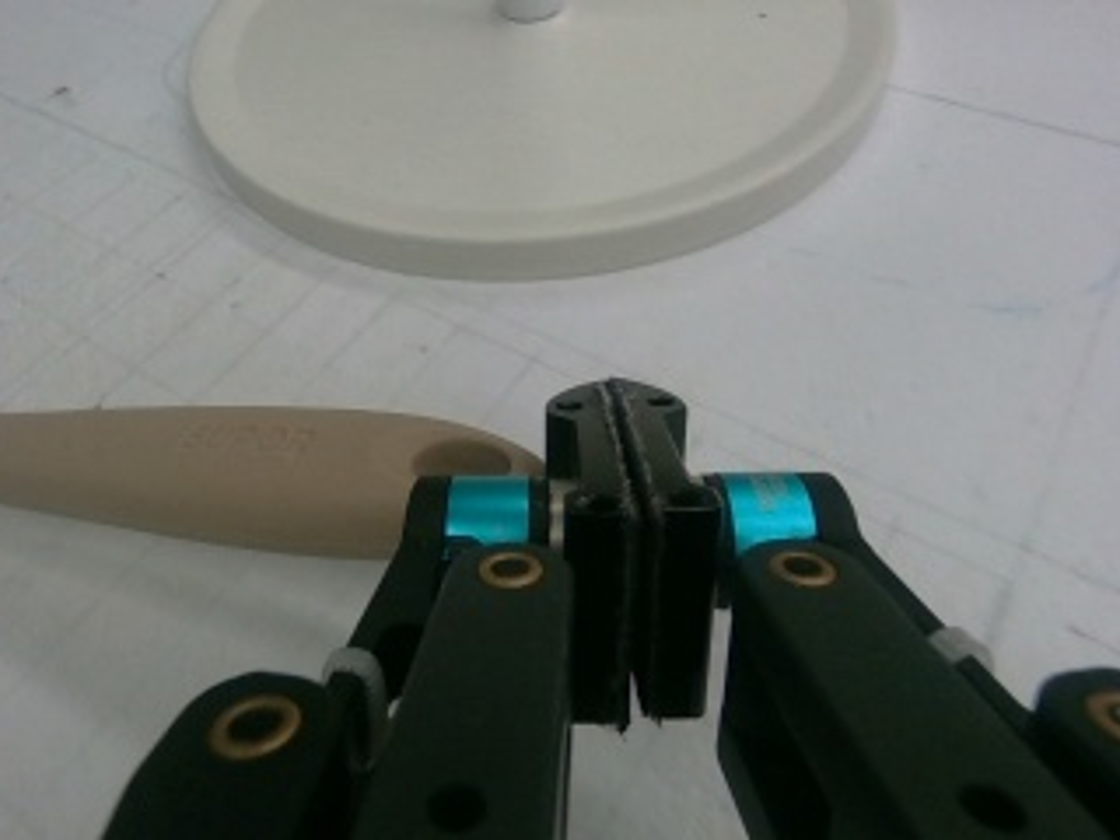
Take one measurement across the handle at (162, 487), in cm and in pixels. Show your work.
Real size ~ 2.5 cm
Edge pixels: (160, 535), (166, 406)
Apparent size = sqrt((166 - 160)**2 + (535 - 406)**2) = 129 px
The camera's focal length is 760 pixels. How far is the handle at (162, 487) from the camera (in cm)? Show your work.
Depth = focal length * real size / apparent size = 760 * 2.5 / 129 = 14.7 cm
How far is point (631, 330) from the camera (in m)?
0.168
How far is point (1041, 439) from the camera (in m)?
0.145
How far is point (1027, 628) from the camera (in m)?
0.125
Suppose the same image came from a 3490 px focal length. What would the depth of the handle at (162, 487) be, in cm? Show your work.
Depth = focal length * real size / apparent size = 3490 * 2.5 / 129 = 67.6 cm
